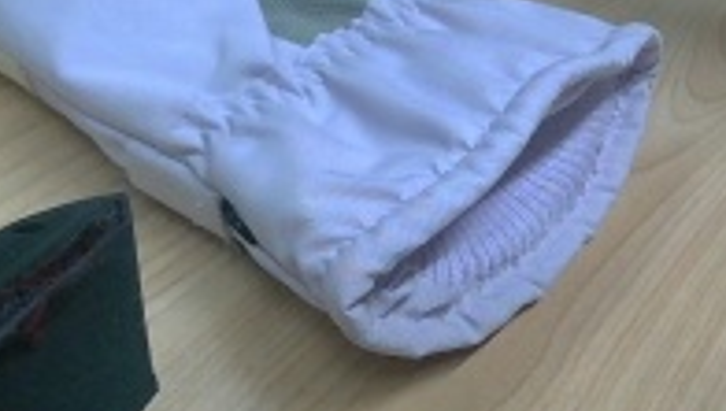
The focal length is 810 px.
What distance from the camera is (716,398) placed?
0.149 metres

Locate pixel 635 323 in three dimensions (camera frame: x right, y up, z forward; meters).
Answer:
(0.057, -0.025, 0.163)

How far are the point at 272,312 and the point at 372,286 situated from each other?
38 mm

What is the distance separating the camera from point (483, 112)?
0.500ft

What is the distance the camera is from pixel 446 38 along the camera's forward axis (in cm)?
16.8

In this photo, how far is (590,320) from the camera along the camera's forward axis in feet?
0.537

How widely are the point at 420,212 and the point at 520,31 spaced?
0.190 ft

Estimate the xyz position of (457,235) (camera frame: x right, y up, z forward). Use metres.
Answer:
(0.018, -0.005, 0.149)

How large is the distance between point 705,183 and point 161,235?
0.439ft

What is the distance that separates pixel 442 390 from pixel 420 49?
0.069m

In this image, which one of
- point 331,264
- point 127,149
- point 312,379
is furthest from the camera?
point 127,149

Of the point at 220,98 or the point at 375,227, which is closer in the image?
the point at 375,227

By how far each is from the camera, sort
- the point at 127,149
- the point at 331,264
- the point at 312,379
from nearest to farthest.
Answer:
the point at 331,264, the point at 312,379, the point at 127,149

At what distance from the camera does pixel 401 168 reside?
146 mm

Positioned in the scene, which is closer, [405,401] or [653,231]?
[405,401]

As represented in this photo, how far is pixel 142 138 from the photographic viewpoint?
17.0 centimetres

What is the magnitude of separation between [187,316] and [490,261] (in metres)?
0.060

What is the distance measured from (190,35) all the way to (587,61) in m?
0.084

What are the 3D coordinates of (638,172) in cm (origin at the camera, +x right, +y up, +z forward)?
(7.2, 0.9, 20.2)

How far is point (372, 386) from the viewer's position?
0.150 meters

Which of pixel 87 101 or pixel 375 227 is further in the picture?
pixel 87 101

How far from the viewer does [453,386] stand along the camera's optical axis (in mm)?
151

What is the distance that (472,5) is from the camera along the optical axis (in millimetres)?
177
